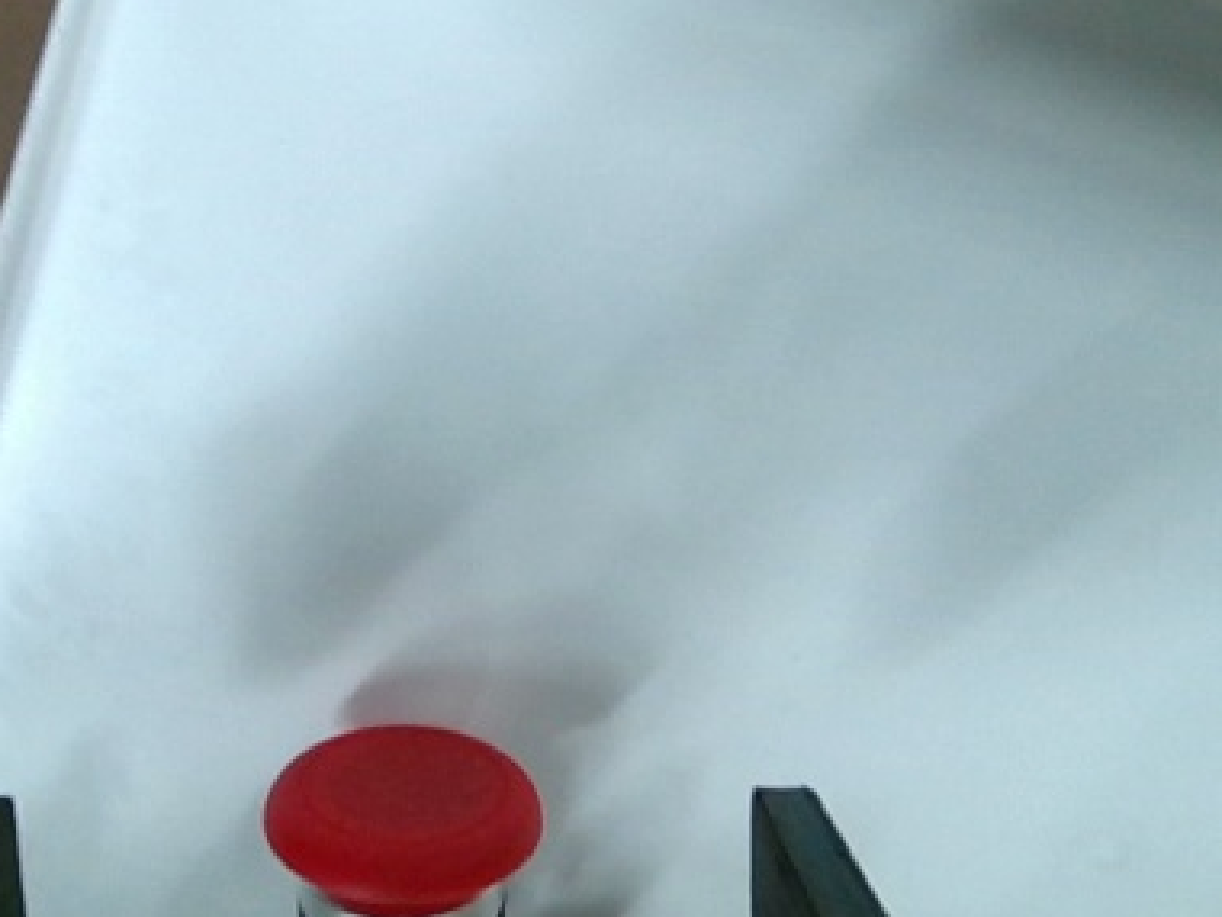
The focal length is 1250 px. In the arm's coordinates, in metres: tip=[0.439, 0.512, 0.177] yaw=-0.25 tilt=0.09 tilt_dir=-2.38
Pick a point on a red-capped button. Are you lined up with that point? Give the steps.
Red-capped button: at (400, 822)
Where the gripper would land: (398, 744)
Gap right in the image ~ 0.001 m
Gap up in the image ~ -0.006 m
Image right, in the arm's axes = (cos(yaw), sin(yaw)) = (cos(-0.25), sin(-0.25)) = (0.969, -0.247)
Image up, in the arm's axes = (-sin(yaw), cos(yaw)) = (0.247, 0.969)
Move = gap right * image right + gap up * image up = 0.001 * (0.969, -0.247) + (-0.006) * (0.247, 0.969) = (-0.001, -0.006) m
Target = tip + move = (0.439, 0.512) + (-0.001, -0.006) = (0.438, 0.506) m
Length of the move = sqrt((-0.001)**2 + (-0.006)**2) = 0.006 m
Lined up (within 0.02 m)? 0.006 < 0.02, so yes
